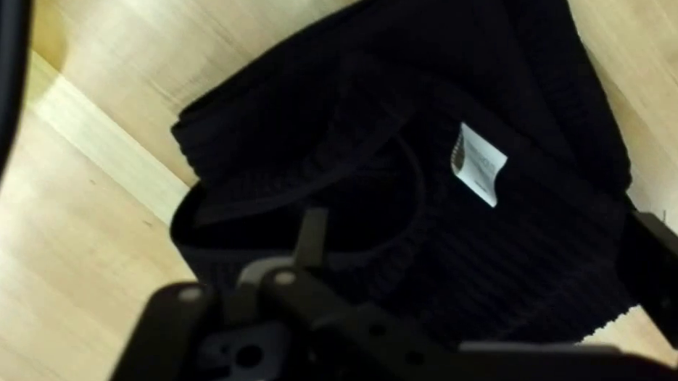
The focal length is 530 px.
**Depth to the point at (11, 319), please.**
34.9 centimeters.

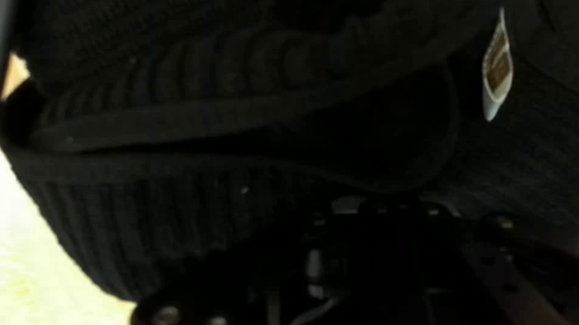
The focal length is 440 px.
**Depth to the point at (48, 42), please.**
13.9 centimeters.

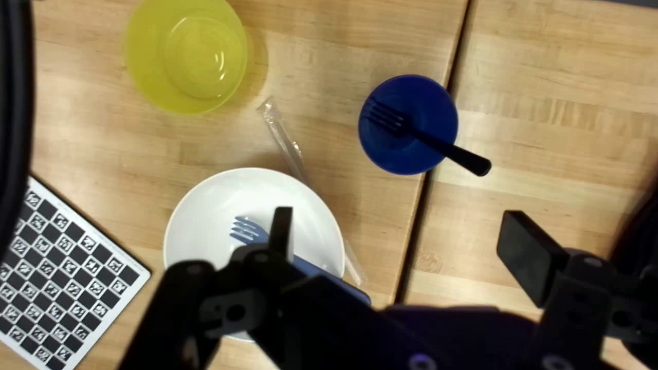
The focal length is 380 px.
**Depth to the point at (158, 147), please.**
42.1 centimeters.

